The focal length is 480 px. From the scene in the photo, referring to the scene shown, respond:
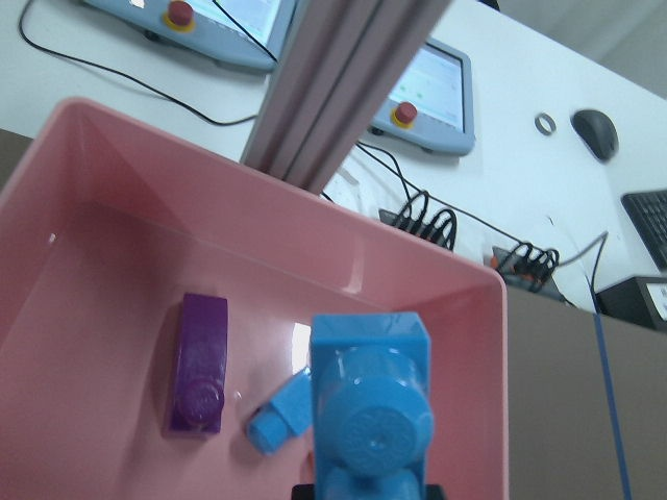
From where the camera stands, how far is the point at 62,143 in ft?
1.007

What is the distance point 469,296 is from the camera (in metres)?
0.387

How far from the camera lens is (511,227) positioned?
71.7 centimetres

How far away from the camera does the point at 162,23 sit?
0.576m

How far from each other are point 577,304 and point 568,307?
0.190 m

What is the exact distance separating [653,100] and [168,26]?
106.3 cm

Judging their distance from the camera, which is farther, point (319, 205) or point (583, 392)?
point (583, 392)

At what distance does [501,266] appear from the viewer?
62.5cm

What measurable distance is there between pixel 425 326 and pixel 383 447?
311mm

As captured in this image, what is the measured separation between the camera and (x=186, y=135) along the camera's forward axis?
0.561 m

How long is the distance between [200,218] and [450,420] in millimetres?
244

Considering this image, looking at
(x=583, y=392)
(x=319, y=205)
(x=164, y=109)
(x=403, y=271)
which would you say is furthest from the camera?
(x=164, y=109)

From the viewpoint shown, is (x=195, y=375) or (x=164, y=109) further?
(x=164, y=109)

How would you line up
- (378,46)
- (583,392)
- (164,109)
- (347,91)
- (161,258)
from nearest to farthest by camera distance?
(378,46) < (347,91) < (161,258) < (583,392) < (164,109)

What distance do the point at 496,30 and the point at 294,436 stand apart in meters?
0.885

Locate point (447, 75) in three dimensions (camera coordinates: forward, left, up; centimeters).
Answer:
(75.7, -17.7, 27.7)

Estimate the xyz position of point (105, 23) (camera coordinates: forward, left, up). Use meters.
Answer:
(0.582, 0.275, 0.277)

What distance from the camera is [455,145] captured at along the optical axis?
70.1 centimetres

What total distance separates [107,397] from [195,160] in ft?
0.546

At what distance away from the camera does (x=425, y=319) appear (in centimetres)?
43.4

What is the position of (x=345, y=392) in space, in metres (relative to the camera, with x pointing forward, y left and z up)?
(0.128, -0.003, -0.037)

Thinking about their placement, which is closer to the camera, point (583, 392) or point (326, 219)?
point (326, 219)

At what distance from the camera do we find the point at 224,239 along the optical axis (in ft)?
1.305
